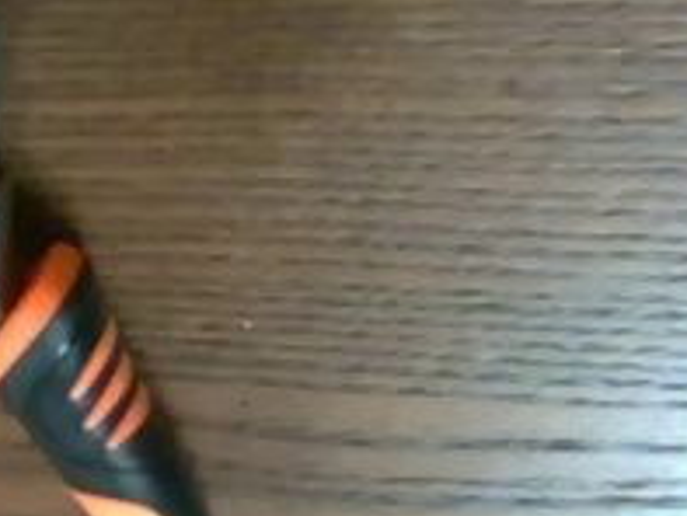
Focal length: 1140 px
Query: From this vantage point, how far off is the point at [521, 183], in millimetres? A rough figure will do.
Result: 143
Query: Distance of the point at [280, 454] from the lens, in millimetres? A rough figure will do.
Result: 160
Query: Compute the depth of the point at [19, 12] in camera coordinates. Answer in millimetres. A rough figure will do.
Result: 132
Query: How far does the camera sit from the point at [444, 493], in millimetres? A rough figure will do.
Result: 162
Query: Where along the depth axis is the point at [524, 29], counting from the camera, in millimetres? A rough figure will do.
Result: 135
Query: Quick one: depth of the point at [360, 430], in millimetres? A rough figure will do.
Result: 158
